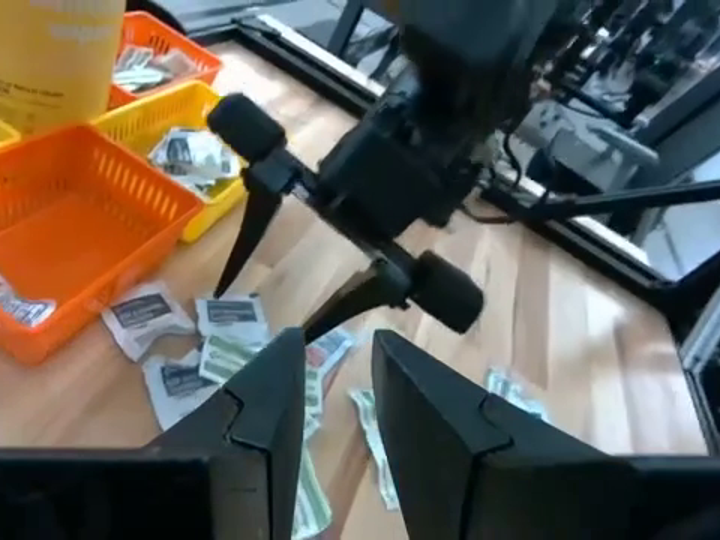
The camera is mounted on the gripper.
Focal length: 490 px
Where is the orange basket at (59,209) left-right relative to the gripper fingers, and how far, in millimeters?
Measured sideways from the fingers, the position of the orange basket at (59,209) is 183 mm to the left.
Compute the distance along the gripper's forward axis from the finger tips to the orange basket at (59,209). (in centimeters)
The fingertips would draw level with the orange basket at (59,209) after a forward move of 25.1 cm.
